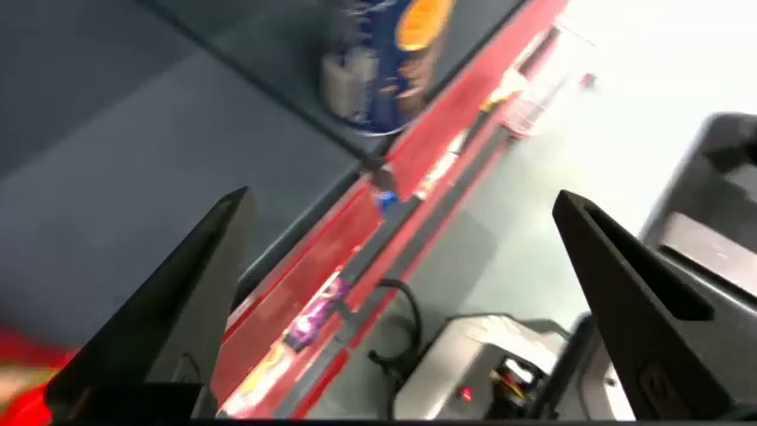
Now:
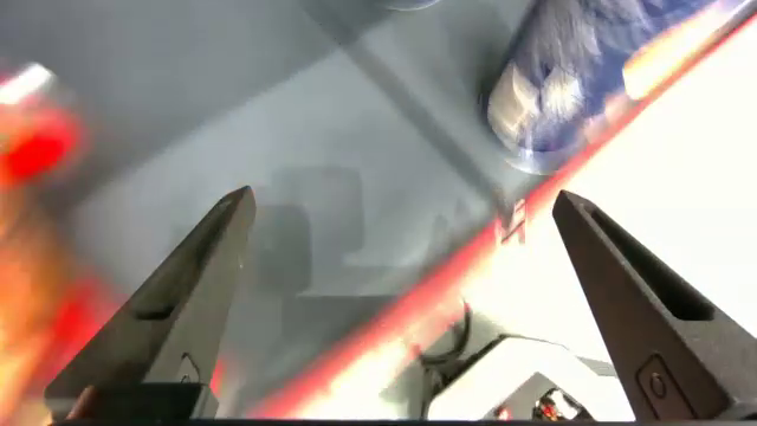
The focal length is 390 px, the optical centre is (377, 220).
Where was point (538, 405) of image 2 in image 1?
[495, 376]
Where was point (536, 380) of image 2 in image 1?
[488, 352]
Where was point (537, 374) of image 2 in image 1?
[488, 346]
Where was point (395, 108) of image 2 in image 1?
[253, 95]
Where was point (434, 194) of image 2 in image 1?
[301, 164]
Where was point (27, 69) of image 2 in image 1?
out of view
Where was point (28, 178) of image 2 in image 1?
out of view
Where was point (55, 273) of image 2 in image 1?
out of view
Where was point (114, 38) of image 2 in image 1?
out of view
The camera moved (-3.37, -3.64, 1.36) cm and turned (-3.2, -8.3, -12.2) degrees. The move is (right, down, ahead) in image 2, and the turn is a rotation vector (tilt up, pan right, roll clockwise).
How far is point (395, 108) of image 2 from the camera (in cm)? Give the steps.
Match in image 1: (253, 95)
Lens distortion: small
Without the rotation = (253, 95) rotated by (3.2, 8.3, 12.2) degrees = (341, 57)
Disparity in x = 341 - 395 = -54 px
Pixels from centre = 341 - 377 = -36 px
Depth = (focal length * move right - pixels from centre * move ahead) / disparity = (390 * (-3.37) - (-36) * 1.36) / (-54) = (-1314.3 - (-48.96)) / (-54) = -1265.34 / (-54) = 23.4 cm
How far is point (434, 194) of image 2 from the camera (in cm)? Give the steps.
Match in image 1: (301, 164)
Lens distortion: small
Without the rotation = (301, 164) rotated by (3.2, 8.3, 12.2) degrees = (373, 134)
Disparity in x = 373 - 434 = -61 px
Pixels from centre = 373 - 377 = -4 px
Depth = (focal length * move right - pixels from centre * move ahead) / disparity = (390 * (-3.37) - (-4) * 1.36) / (-61) = (-1314.3 - (-5.44)) / (-61) = -1308.86 / (-61) = 21.5 cm
